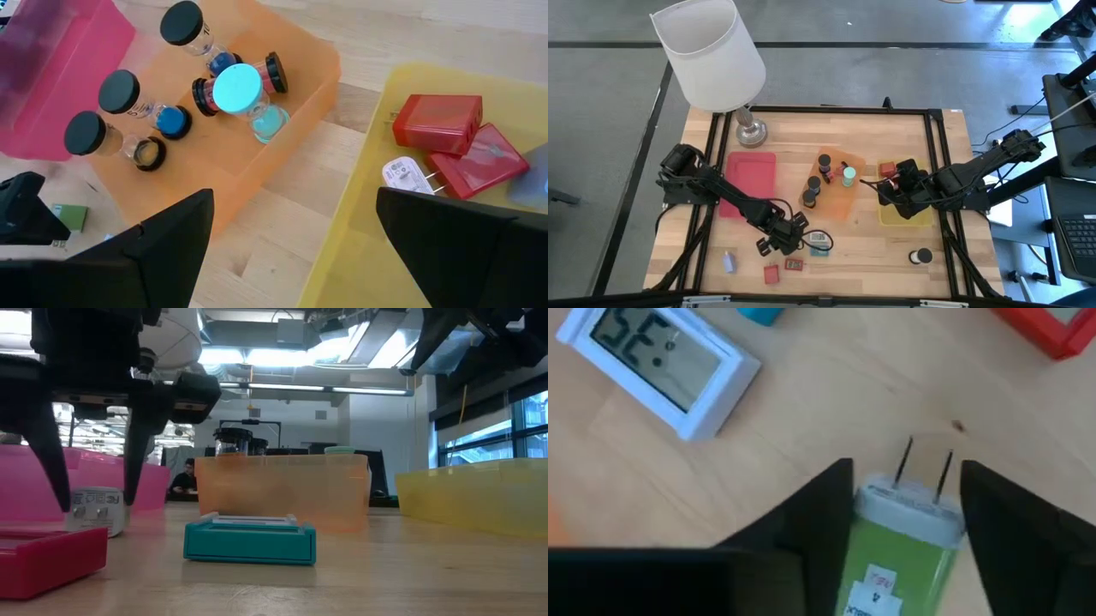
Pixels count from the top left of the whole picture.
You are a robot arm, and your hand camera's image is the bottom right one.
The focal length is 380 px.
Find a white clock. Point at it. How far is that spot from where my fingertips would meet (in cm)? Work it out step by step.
Where the fingertips would meet: pixel (905, 475), depth ≈ 11.0 cm
White clock: pixel (657, 348), depth ≈ 13.0 cm
Ahead = object depth − fingertip depth = 13.0 − 11.0 = 2.0 cm
Right of the fingertips ≈ -8.4 cm
Down from the fingertips ≈ -4.0 cm
Total distance = √(ahead² + right² + down²) = √(2.0² + (-8.4)² + (-4.0)²) = 9.5 cm
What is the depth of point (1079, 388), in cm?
12.3
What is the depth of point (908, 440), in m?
0.130
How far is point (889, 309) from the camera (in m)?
0.131
